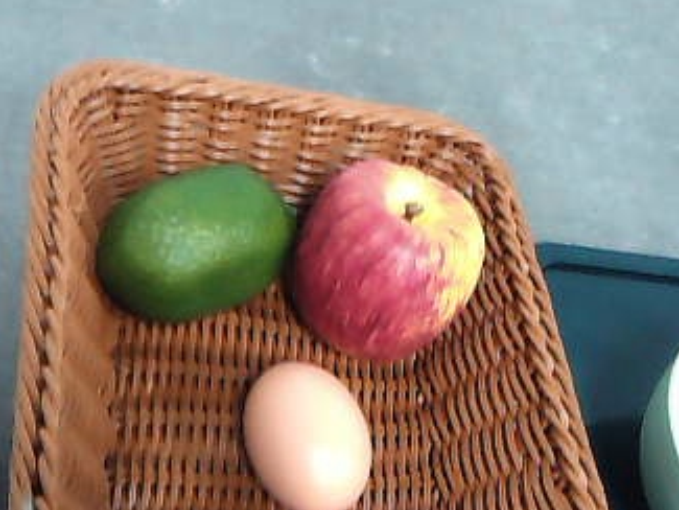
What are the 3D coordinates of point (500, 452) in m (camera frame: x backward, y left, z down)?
(-0.358, -0.060, 0.074)

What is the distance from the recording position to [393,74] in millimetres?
532

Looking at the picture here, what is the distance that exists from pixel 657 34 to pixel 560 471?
15.58 inches

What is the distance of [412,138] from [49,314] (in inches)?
7.18

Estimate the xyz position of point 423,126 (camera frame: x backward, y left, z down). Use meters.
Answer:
(-0.412, -0.035, -0.054)

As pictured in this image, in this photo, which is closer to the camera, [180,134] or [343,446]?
[343,446]

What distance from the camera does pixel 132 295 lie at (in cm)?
34.2

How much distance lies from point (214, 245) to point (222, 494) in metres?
0.091

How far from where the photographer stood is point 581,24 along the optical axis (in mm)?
624

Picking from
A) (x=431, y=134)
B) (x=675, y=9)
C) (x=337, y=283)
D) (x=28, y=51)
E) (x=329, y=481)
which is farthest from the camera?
(x=675, y=9)

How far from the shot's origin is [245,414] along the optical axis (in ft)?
1.119

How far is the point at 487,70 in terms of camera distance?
563 mm

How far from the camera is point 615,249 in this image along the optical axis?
50.8 cm

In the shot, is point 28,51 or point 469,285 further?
point 28,51

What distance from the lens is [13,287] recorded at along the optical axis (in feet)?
1.218

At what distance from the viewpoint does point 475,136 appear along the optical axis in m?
0.417

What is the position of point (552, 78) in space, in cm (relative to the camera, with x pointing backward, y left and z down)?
(-57.9, -12.4, -10.2)

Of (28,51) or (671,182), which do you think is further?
(671,182)

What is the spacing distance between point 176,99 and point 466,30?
0.251m

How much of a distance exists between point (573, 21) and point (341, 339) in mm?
341

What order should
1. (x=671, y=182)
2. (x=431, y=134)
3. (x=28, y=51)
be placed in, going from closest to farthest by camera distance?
(x=431, y=134) < (x=28, y=51) < (x=671, y=182)

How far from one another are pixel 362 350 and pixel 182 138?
115mm

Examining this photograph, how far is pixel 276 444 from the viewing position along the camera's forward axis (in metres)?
0.324
